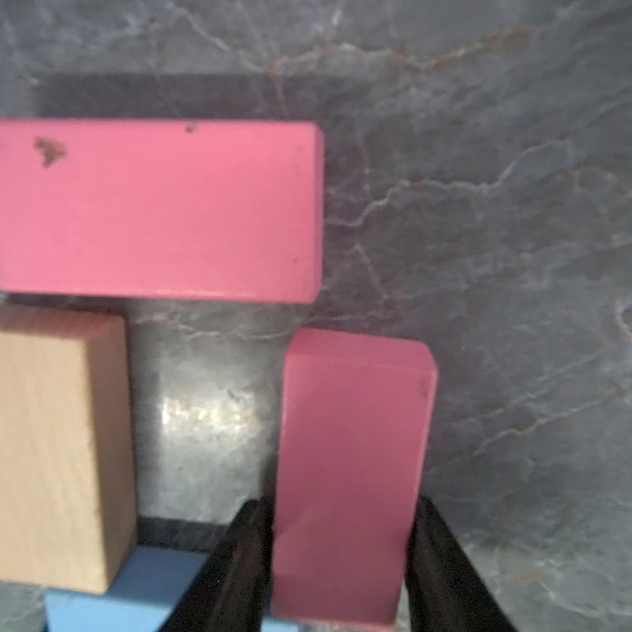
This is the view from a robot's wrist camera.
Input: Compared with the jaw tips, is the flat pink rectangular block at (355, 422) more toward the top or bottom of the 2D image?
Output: top
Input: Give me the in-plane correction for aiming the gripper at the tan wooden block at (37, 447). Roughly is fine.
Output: left 6cm and up 3cm
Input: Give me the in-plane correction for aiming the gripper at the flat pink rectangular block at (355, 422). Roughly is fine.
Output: right 0cm and up 4cm
